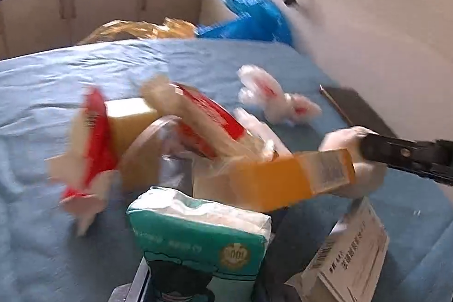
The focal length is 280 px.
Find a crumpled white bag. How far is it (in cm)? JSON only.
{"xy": [276, 97], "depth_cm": 31.0}
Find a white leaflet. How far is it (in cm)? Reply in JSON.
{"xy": [350, 264], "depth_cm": 15.3}
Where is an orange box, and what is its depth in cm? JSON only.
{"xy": [298, 184], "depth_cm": 12.5}
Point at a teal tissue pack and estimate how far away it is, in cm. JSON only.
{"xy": [201, 259], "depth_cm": 9.0}
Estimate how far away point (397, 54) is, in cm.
41.5
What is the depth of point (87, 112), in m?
0.166
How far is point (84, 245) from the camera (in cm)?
18.6
